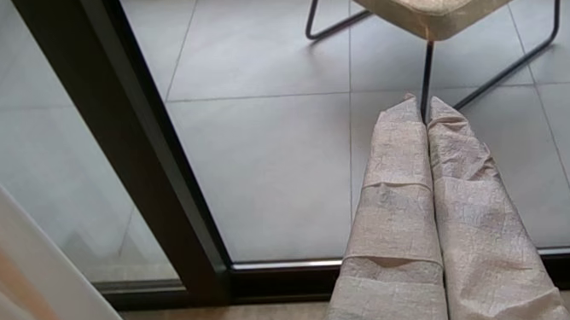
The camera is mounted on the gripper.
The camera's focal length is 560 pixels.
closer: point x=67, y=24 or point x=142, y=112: point x=67, y=24
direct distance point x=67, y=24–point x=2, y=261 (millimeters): 308
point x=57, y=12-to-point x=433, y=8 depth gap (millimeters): 442
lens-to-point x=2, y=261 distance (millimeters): 768
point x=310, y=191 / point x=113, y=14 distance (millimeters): 688
